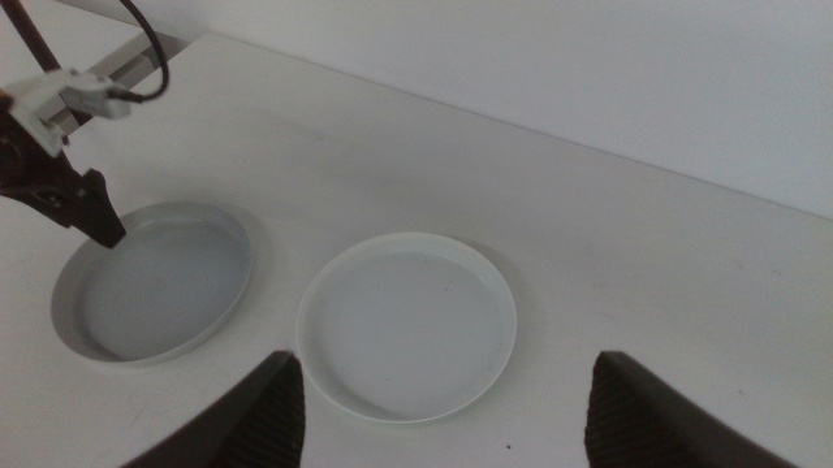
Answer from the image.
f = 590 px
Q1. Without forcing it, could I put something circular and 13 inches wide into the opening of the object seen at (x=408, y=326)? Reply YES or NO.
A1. NO

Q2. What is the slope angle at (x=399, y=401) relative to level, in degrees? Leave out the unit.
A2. 4

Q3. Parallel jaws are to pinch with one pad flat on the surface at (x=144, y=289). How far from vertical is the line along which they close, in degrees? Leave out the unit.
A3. 1

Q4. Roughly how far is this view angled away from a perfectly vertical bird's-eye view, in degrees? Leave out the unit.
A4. 38

